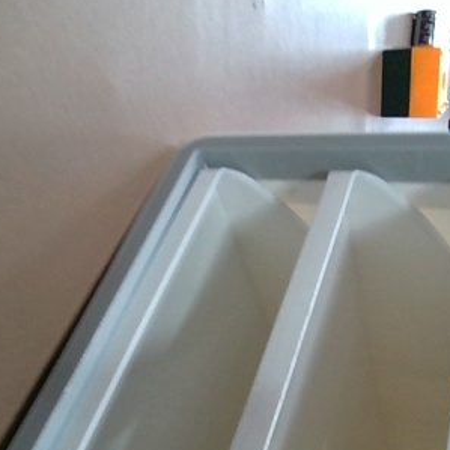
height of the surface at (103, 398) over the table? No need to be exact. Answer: 2cm.
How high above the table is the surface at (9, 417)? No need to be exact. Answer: 0cm.
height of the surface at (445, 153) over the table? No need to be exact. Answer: 13cm.
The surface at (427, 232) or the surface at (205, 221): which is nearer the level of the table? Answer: The surface at (205, 221).
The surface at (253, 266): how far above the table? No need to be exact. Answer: 4cm.
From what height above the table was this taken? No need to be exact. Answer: 16cm.
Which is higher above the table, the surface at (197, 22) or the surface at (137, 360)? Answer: The surface at (137, 360).
